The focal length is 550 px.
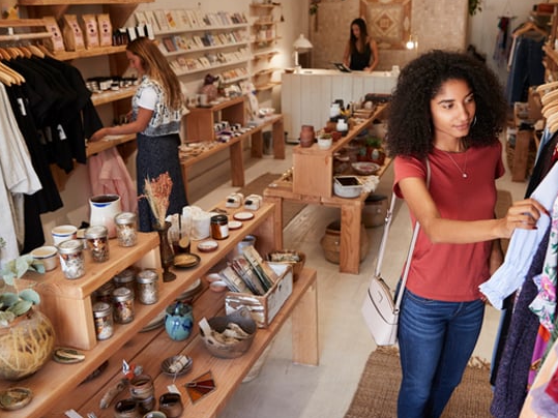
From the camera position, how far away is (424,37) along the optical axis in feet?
33.9

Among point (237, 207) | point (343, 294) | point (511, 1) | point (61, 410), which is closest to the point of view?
point (61, 410)

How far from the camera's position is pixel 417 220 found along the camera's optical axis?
1870 millimetres

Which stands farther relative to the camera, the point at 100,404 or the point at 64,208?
the point at 64,208

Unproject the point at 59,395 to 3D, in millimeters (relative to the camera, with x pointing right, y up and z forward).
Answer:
(-627, -536, 1649)

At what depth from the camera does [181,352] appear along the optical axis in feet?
7.90

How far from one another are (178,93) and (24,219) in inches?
54.3

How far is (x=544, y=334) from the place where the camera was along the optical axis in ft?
4.63

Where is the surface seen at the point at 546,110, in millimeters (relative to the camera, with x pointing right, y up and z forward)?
(1013, 375, 2017)

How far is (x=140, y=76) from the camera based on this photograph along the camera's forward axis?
4289 millimetres

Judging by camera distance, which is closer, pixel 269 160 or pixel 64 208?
pixel 64 208

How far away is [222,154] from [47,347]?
19.3 feet

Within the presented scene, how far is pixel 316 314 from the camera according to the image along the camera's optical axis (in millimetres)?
3097

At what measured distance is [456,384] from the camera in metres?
2.21

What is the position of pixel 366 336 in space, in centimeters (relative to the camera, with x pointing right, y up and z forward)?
(56, -81, 346)

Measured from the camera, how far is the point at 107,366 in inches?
93.2

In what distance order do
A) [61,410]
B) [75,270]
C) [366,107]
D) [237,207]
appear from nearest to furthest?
[75,270] < [61,410] < [237,207] < [366,107]

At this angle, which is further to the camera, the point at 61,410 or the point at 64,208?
the point at 64,208

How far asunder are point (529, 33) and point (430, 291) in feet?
29.9

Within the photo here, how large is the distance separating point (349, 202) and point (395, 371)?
1.48 meters

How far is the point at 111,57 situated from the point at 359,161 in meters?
2.47

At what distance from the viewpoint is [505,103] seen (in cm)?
202

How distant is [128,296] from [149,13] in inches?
171
